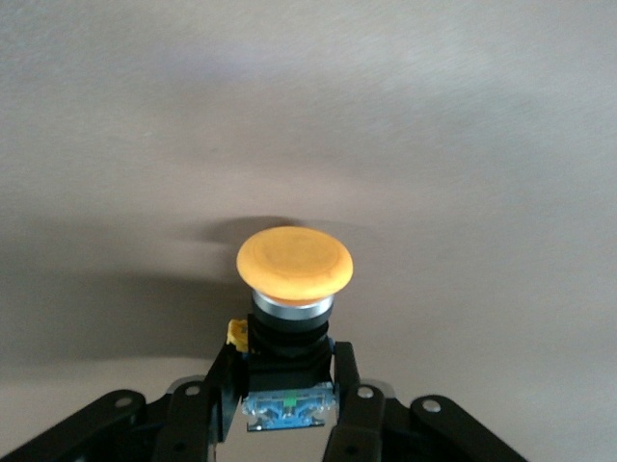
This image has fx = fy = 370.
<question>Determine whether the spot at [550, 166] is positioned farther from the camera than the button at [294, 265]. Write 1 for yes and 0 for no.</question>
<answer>1</answer>
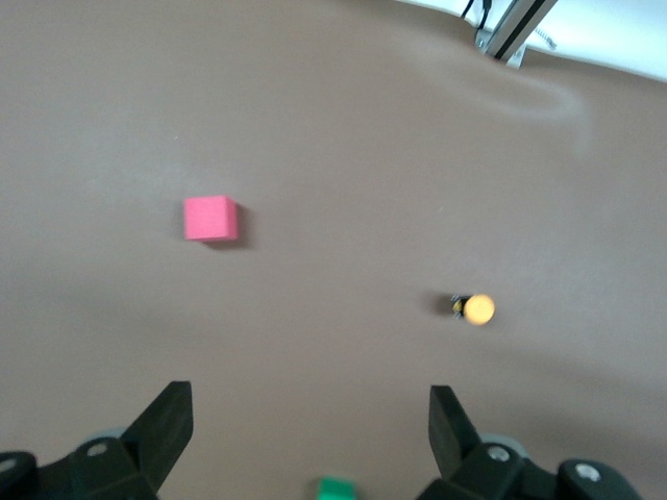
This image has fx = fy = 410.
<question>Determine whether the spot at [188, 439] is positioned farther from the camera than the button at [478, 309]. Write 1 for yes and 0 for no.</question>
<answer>0</answer>
